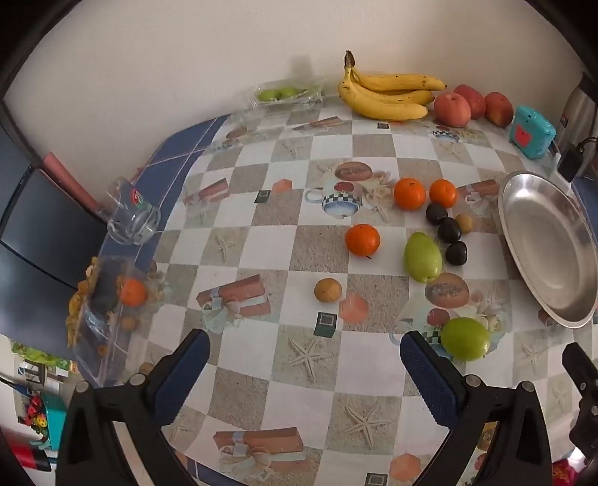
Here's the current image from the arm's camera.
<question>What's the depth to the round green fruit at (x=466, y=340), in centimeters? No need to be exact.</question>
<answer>16cm, roughly.</answer>
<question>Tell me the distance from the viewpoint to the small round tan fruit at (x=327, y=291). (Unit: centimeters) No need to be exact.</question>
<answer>About 21cm from the camera.</answer>
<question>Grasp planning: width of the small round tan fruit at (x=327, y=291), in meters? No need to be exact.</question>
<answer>0.03m, roughly.</answer>
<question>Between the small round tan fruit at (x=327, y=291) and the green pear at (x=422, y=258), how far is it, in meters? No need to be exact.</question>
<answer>Around 0.10m.</answer>
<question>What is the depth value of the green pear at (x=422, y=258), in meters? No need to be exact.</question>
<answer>About 0.20m.</answer>
